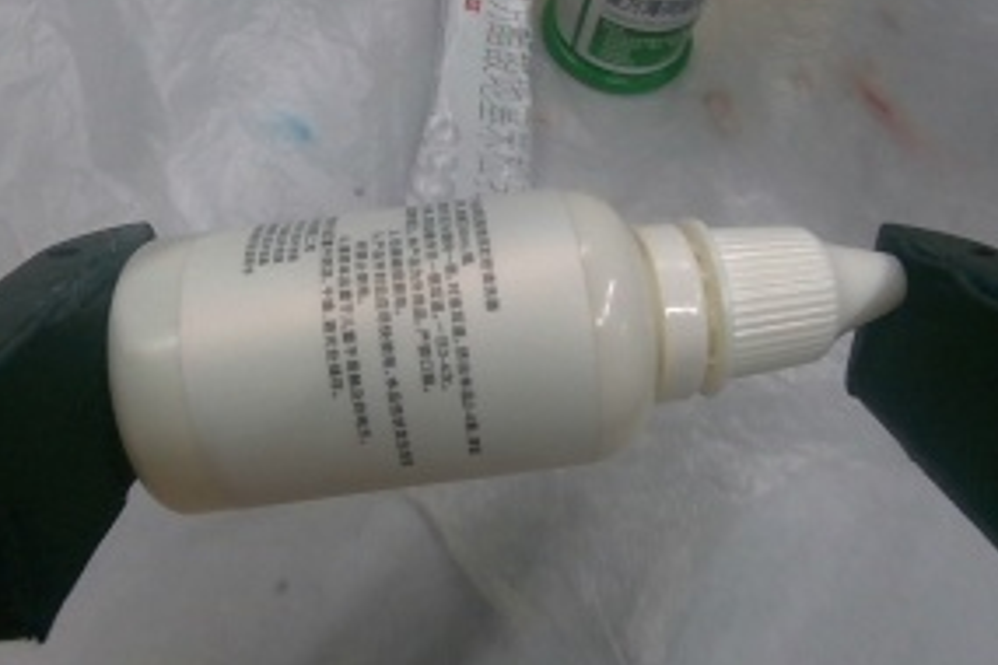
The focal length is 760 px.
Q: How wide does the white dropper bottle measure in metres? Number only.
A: 0.027
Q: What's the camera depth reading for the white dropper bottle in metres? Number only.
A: 0.067
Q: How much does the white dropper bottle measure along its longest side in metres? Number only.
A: 0.076
